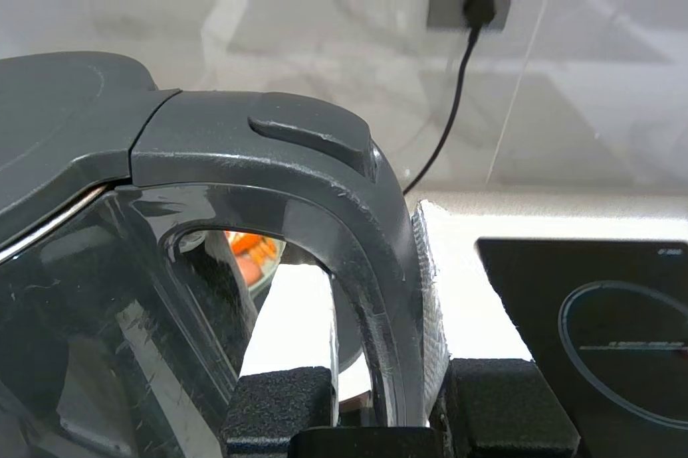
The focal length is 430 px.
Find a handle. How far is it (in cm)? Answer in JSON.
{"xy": [262, 164], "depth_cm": 8.1}
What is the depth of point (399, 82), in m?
0.524
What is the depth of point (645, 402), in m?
0.445
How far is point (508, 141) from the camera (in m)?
0.583
